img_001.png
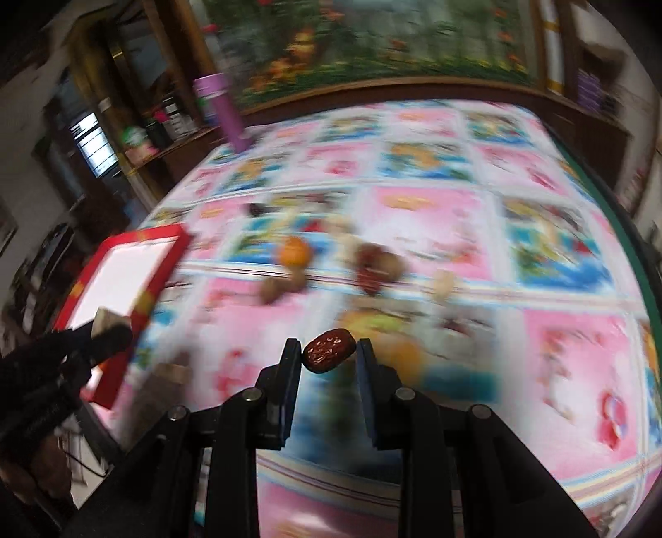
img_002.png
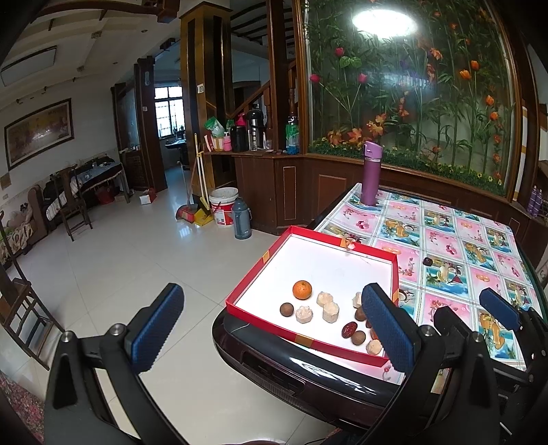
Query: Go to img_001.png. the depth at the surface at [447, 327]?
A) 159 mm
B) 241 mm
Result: A) 159 mm
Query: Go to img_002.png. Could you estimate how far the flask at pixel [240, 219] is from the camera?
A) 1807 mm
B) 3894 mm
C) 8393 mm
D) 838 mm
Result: A) 1807 mm
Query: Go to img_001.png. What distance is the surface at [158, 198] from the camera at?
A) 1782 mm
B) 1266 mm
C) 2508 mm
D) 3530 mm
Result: A) 1782 mm
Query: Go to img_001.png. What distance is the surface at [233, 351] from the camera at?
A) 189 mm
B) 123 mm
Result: A) 189 mm
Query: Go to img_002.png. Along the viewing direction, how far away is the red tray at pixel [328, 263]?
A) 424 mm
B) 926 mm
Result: A) 424 mm
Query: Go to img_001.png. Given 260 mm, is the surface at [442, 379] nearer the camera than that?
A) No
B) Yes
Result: B) Yes
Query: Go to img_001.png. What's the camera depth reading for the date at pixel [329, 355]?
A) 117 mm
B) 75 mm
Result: A) 117 mm
